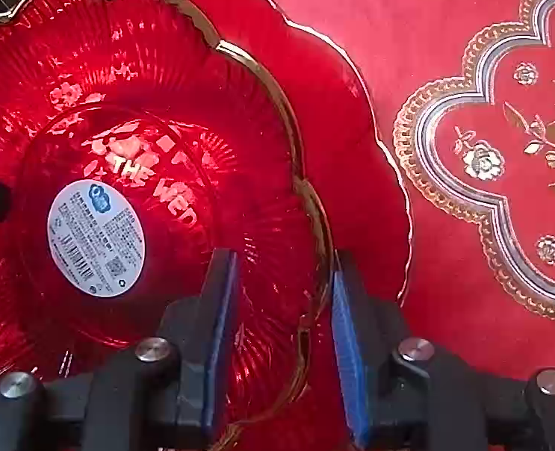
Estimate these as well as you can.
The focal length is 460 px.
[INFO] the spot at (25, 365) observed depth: 153 mm
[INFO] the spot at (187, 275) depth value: 156 mm
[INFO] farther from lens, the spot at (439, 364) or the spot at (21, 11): the spot at (21, 11)
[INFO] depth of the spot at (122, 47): 145 mm
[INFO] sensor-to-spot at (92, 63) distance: 151 mm
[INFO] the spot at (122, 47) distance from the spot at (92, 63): 15 mm
